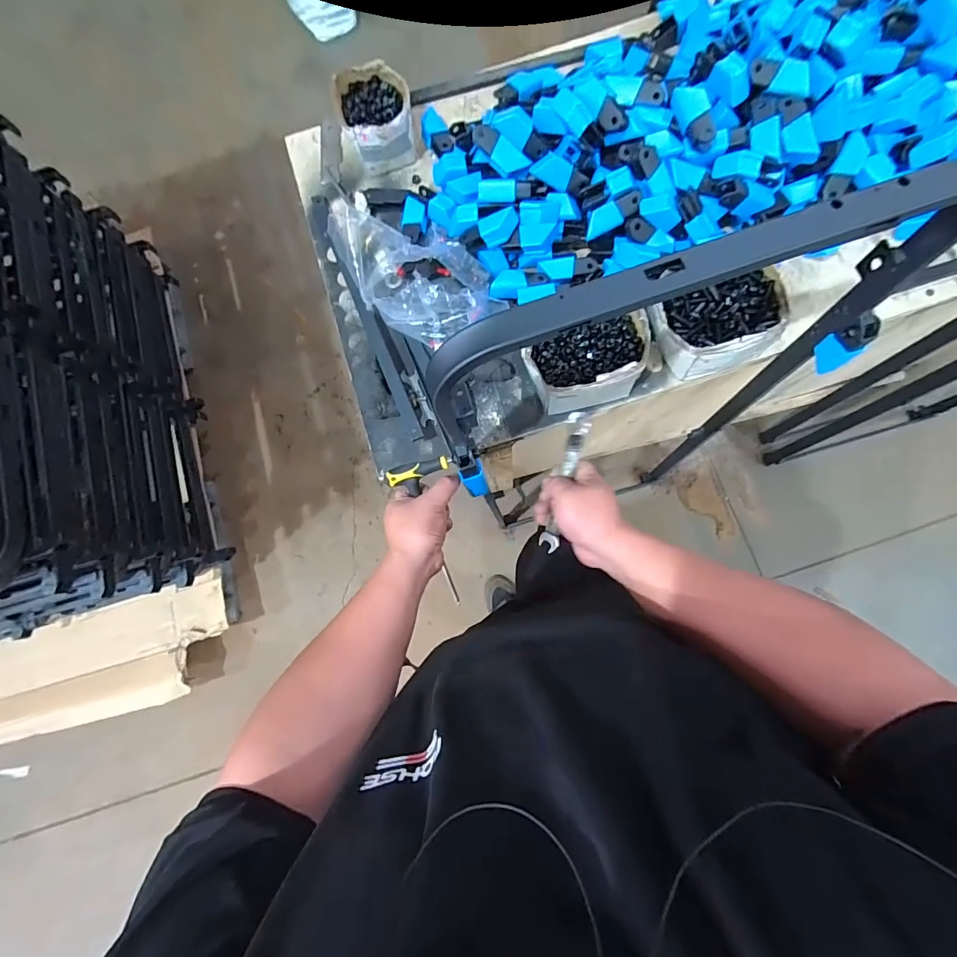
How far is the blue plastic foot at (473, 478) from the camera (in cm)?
54.7
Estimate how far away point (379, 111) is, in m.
0.664
